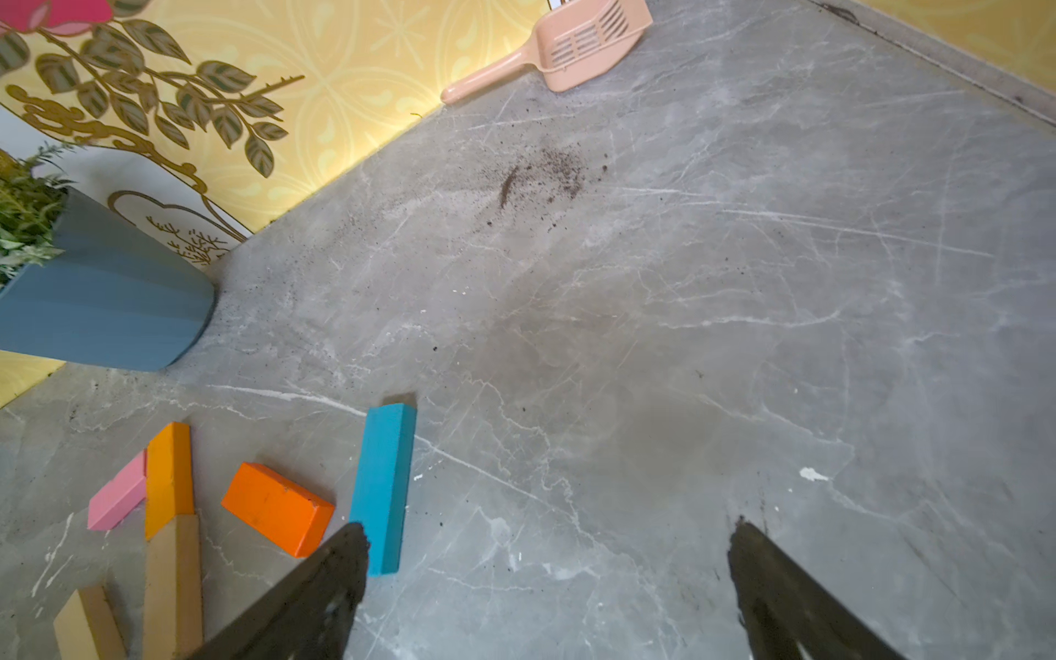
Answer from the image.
Measure the width of the blue block from the image. Answer in m. No need to be exact.

0.03 m

